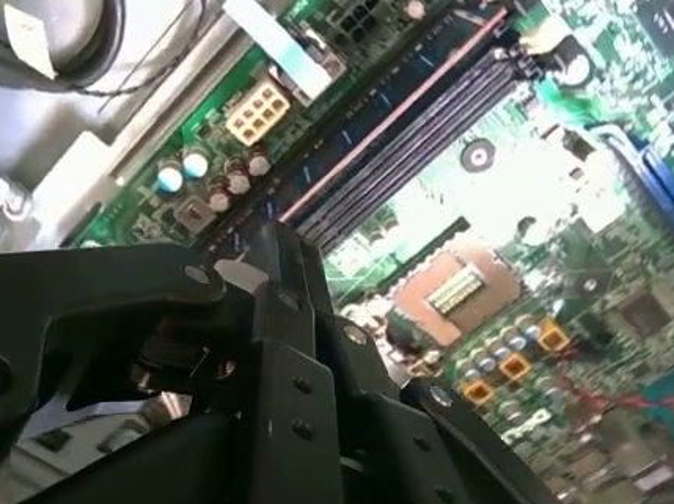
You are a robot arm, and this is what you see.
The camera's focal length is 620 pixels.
(1) Given a maximum jaw aperture of 2 cm, is the square processor socket @ [462, 284] too wide to be grasped between the jaws? Return JSON.
Solution: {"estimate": true}
(2) To get the square processor socket @ [462, 284] to the horizontal middle of the wrist-camera image, which way does it need to be moved sideways? Return JSON.
Solution: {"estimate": "left"}
